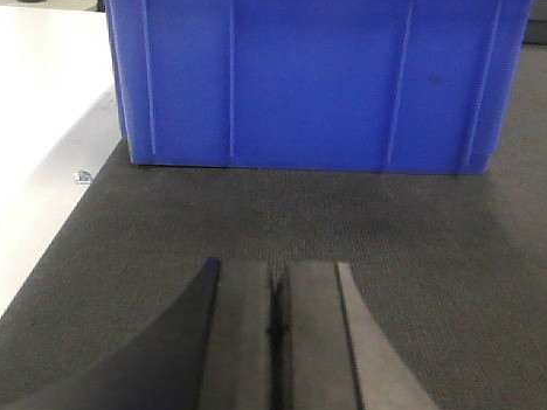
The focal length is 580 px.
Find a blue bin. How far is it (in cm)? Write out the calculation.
Position in the image: (312, 50)
Endpoints: (110, 45), (518, 58)
Apparent span = sqrt((518 - 110)^2 + (58 - 45)^2) = 408 px
Real span ≈ 32.4 cm
Distance from the camera = focal length * real span / apparent span = 580 * 32.4 / 408 = 46.1 cm
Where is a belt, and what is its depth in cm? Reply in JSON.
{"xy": [487, 272], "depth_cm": 37.5}
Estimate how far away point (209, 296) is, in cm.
10.0
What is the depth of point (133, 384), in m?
0.073
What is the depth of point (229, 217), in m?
0.427
